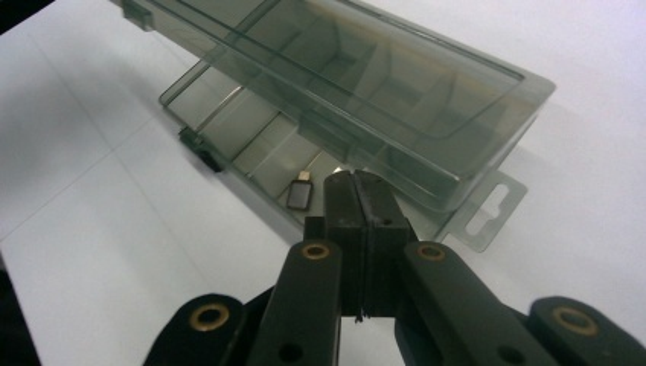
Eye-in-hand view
For the point at (518, 298) versus the point at (229, 202), the deeper object is the point at (229, 202).
In terms of distance to the camera, between the point at (116, 127) and the point at (616, 35) the larger belongs to the point at (116, 127).
The point at (523, 127) lies at roughly 16.9 cm from the camera.
The estimated distance from the point at (518, 298) to the point at (116, 127) is 31.4 cm.
